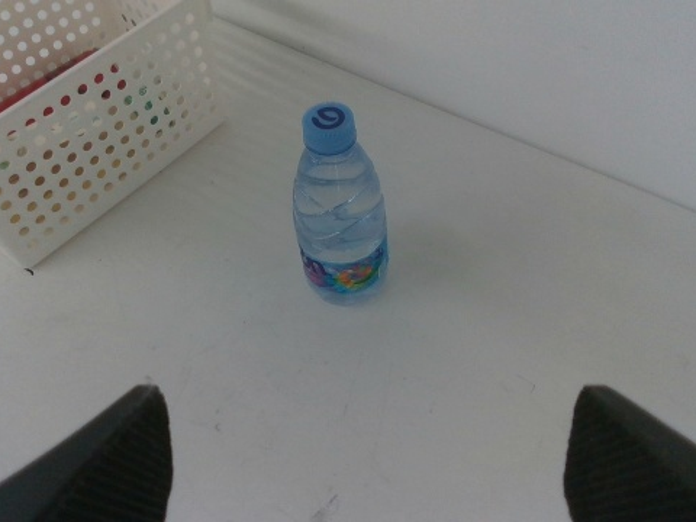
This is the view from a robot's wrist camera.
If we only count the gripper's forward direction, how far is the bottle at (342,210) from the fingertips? ~30.2 centimetres.
